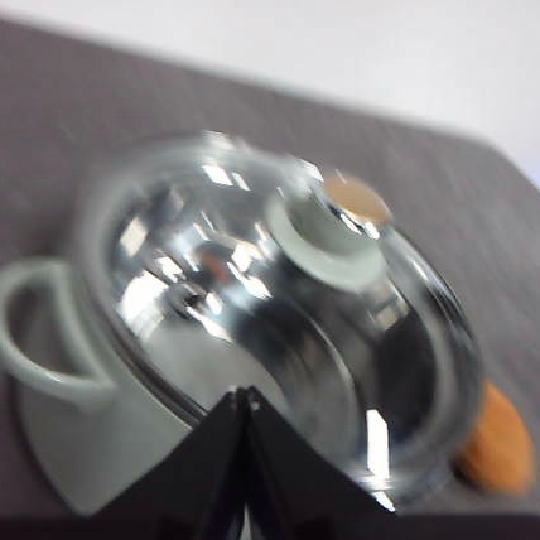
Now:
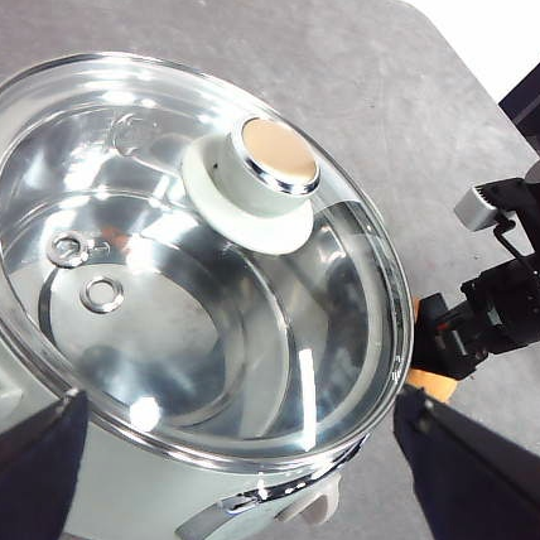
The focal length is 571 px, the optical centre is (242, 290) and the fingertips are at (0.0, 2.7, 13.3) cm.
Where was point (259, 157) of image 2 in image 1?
[338, 202]
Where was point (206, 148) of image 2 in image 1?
[289, 203]
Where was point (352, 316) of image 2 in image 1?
[414, 358]
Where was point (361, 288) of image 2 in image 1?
[423, 327]
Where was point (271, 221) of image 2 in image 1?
[344, 259]
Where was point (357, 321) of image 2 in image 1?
[420, 362]
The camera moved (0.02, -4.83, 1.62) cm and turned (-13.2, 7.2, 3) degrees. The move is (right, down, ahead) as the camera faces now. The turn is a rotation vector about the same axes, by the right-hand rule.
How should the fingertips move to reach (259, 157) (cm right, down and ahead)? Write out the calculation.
Match in image 1: (338, 202)
Lens distortion: small
Corrected for the turn = (338, 202) rotated by (13.2, -7.2, -3) degrees = (260, 58)
Shift in y = 58 - 157 = -99 px
Pixels from centre = 58 - 290 = -232 px
Depth = (focal length × move down - pixels from centre × move ahead) / shift = (571 × (-4.83) - (-232) × 1.62) / (-99) = (-2757.93 - (-375.84)) / (-99) = -2382.09 / (-99) = 24.1 cm
Right of the camera = (x - centre x) × depth / focal length = (259 - 242) × 24.1 / 571 = 0.7 cm
Down from the camera = (y - centre y) × depth / focal length = (157 - 290) × 24.1 / 571 = -5.6 cm
Offset = (right, down, depth) - fingertips = (0.7, -5.6, 24.1) - (0.0, 2.7, 13.3) = (0.7, -8.3, 10.8) cm
Between the fingers? no
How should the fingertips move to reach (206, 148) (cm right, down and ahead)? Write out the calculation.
Match in image 1: (289, 203)
Lens distortion: small
Corrected for the turn = (289, 203) rotated by (13.2, -7.2, -3) degrees = (209, 60)
Shift in y = 60 - 148 = -88 px
Pixels from centre = 60 - 290 = -230 px
Depth = (focal length × move down - pixels from centre × move ahead) / shift = (571 × (-4.83) - (-230) × 1.62) / (-88) = (-2757.93 - (-372.6)) / (-88) = -2385.33 / (-88) = 27.1 cm
Right of the camera = (x - centre x) × depth / focal length = (206 - 242) × 27.1 / 571 = -1.7 cm
Down from the camera = (y - centre y) × depth / focal length = (148 - 290) × 27.1 / 571 = -6.7 cm
Offset = (right, down, depth) - fingertips = (-1.7, -6.7, 27.1) - (0.0, 2.7, 13.3) = (-1.7, -9.4, 13.8) cm
Between the fingers? no
